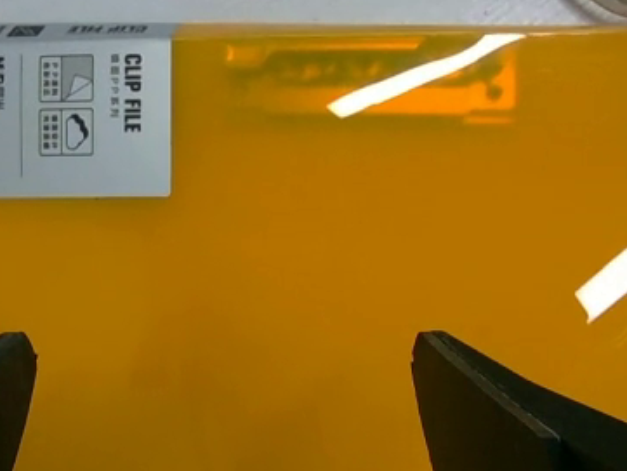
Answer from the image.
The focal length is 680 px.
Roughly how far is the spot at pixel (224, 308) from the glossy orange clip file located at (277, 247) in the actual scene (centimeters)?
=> approx. 2.7 cm
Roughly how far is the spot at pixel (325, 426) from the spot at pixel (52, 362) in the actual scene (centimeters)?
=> approx. 9.7 cm
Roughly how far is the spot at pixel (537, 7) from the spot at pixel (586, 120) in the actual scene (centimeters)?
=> approx. 4.3 cm
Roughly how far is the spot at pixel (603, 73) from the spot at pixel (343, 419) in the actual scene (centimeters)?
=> approx. 14.3 cm
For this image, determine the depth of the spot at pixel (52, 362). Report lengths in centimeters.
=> approx. 22.8 cm
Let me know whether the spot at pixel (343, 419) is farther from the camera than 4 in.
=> yes
